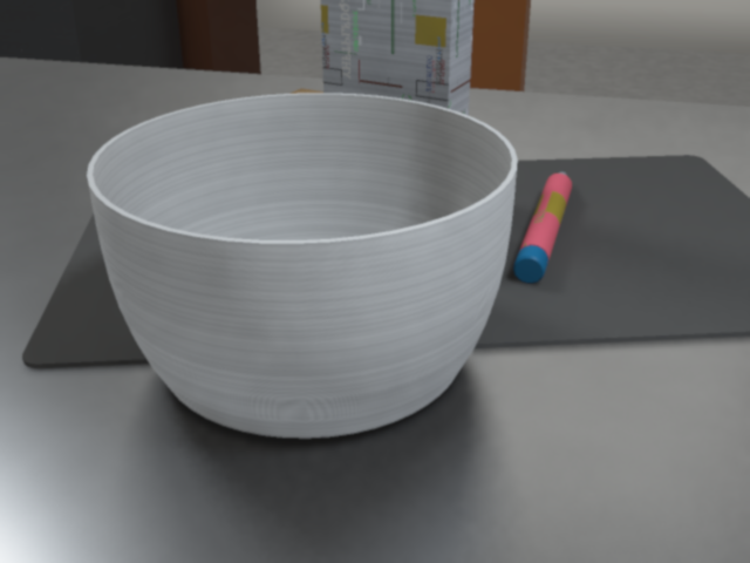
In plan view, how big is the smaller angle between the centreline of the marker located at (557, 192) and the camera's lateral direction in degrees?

72

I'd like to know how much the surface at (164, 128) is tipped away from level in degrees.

90

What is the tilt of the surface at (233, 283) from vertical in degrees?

2

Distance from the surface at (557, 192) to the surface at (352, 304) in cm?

24

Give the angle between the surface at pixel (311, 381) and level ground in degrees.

76

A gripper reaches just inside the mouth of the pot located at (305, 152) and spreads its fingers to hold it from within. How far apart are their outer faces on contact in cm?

15

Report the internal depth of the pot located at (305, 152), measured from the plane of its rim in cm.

8

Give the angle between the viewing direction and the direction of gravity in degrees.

62

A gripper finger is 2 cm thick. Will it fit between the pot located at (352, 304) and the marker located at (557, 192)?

Yes

